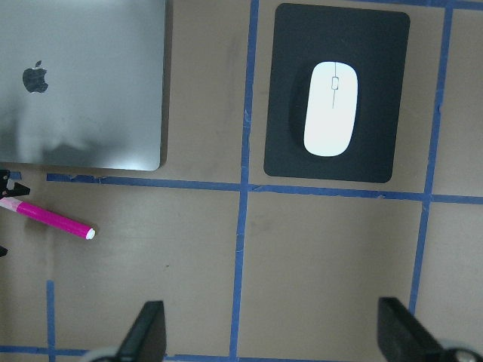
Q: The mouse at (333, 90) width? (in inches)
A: 2.2in
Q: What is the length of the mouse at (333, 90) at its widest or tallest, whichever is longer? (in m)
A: 0.112m
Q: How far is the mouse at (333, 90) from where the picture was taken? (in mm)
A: 413mm
